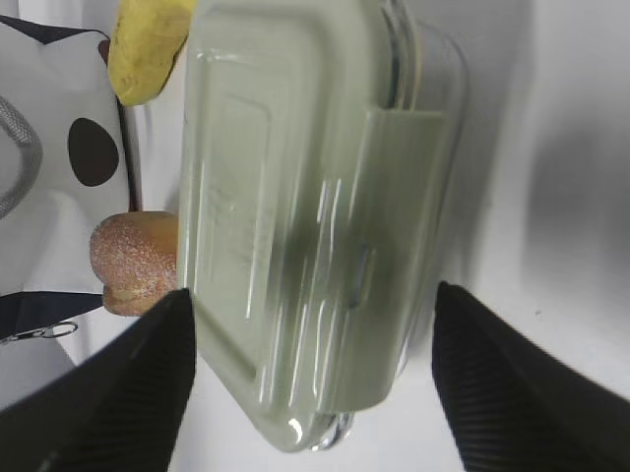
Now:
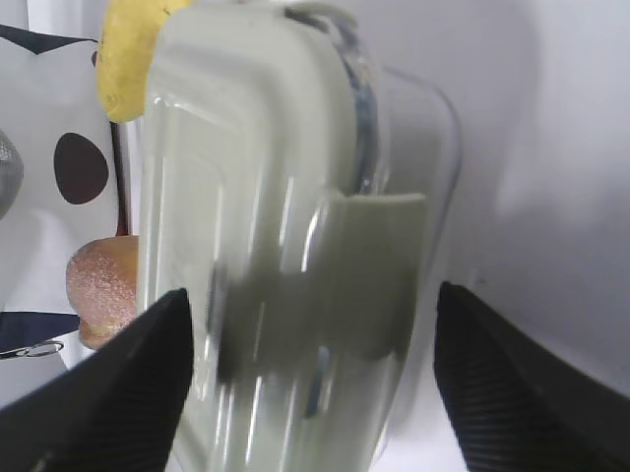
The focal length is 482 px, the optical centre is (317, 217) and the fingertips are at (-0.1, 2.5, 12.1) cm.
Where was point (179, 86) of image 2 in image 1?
[223, 39]
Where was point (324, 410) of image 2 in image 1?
[364, 300]
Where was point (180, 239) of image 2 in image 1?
[224, 179]
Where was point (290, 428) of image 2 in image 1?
[336, 320]
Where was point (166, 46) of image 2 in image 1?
[209, 6]
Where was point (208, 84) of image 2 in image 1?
[254, 31]
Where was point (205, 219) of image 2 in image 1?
[251, 155]
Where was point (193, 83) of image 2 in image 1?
[240, 35]
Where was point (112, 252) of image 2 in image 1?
[136, 221]
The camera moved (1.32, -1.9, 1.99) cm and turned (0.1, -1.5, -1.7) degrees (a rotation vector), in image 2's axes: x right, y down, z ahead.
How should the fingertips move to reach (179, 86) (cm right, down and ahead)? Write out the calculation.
In image 1: (223, 39)
Lens distortion: small
With the camera's turn undone = (223, 39) rotated by (-0.1, 1.5, 1.7) degrees = (241, 38)
Shift in x = 241 - 179 = 62 px
Pixels from centre = 241 - 317 = -76 px
Depth = (focal length * move right - pixels from centre * move ahead) / shift = (482 * 1.32 - (-76) * 1.99) / 62 = (636.24 - (-151.24)) / 62 = 787.48 / 62 = 12.7 cm
Right of the camera = (x - centre x) * depth / focal length = (179 - 317) * 12.7 / 482 = -3.6 cm
Down from the camera = (y - centre y) * depth / focal length = (86 - 217) * 12.7 / 482 = -3.5 cm
Offset = (right, down, depth) - fingertips = (-3.6, -3.5, 12.7) - (-0.1, 2.5, 12.1) = (-3.5, -6.0, 0.6) cm
Between the fingers? no
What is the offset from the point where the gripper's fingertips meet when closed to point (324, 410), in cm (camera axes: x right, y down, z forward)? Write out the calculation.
In image 1: (364, 300)
Lens distortion: small
With the camera's turn undone = (364, 300) rotated by (-0.1, 1.5, 1.7) degrees = (374, 303)
Shift in y = 303 - 410 = -107 px
Pixels from centre = 303 - 217 = 86 px
Depth = (focal length * move down - pixels from centre * move ahead) / shift = (482 * (-1.9) - 86 * 1.99) / (-107) = (-915.8 - 171.14) / (-107) = -1086.94 / (-107) = 10.2 cm
Right of the camera = (x - centre x) * depth / focal length = (324 - 317) * 10.2 / 482 = 0.1 cm
Down from the camera = (y - centre y) * depth / focal length = (410 - 217) * 10.2 / 482 = 4.1 cm
Offset = (right, down, depth) - fingertips = (0.1, 4.1, 10.2) - (-0.1, 2.5, 12.1) = (0.2, 1.6, -1.9) cm
Between the fingers? yes
